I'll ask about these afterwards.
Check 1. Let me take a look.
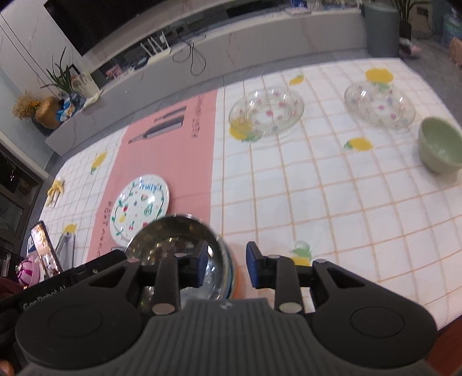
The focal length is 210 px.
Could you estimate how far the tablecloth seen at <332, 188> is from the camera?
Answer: 27.3 cm
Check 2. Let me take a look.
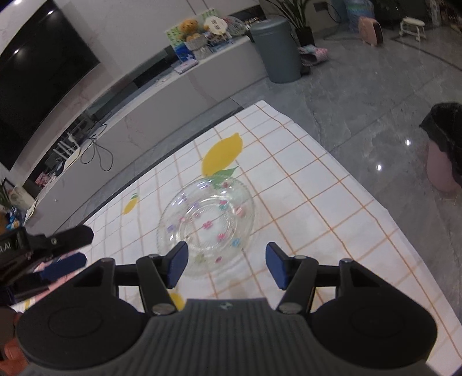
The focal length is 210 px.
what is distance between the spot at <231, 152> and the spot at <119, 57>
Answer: 133.4 cm
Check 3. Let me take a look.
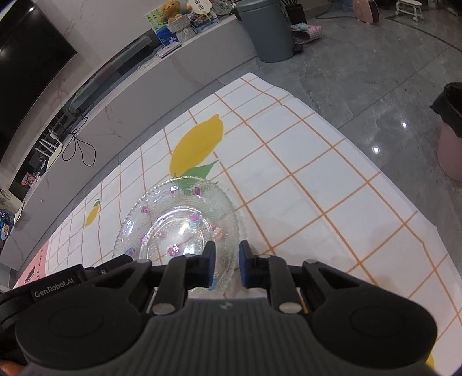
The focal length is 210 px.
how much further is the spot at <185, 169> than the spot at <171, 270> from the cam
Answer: 16.4 cm
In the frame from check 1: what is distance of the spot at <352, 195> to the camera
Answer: 25.6 cm
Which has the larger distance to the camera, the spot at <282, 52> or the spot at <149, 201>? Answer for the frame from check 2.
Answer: the spot at <282, 52>
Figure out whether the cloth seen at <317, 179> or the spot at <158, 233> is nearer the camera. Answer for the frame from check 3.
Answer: the cloth seen at <317, 179>
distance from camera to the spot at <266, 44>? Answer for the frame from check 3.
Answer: 95.3 cm
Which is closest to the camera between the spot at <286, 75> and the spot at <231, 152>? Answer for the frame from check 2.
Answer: the spot at <231, 152>
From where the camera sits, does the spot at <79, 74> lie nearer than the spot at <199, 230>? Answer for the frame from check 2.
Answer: no
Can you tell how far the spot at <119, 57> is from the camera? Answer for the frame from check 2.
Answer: 108.9 cm
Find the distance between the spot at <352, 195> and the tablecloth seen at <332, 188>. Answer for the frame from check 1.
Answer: 3.1 cm
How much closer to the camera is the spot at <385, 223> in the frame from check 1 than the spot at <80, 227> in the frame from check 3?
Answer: 7.8 cm
